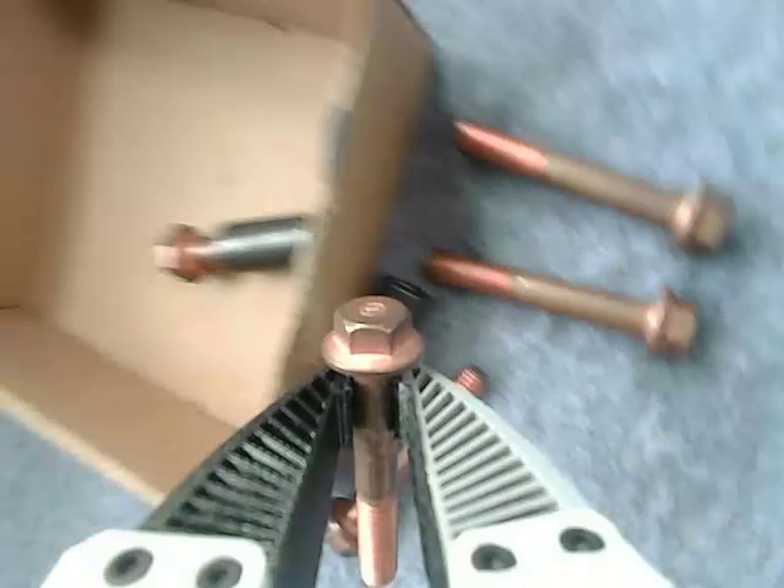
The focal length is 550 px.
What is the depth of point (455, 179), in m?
0.18
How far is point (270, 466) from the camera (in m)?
0.10
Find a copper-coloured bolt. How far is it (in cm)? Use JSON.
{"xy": [374, 343], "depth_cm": 11.6}
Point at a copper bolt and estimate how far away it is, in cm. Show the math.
Pixel: (695, 214)
Opposite edges: (492, 162), (728, 225)
Span in pixels = √((728 - 492)² + (225 - 162)²) = 244 px
True span ≈ 6.4 cm
Distance = focal length · true span / span in pixels = 550 · 6.4 / 244 = 14.4 cm
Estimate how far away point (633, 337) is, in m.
0.16
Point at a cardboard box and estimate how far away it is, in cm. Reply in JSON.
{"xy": [156, 113], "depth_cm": 21.4}
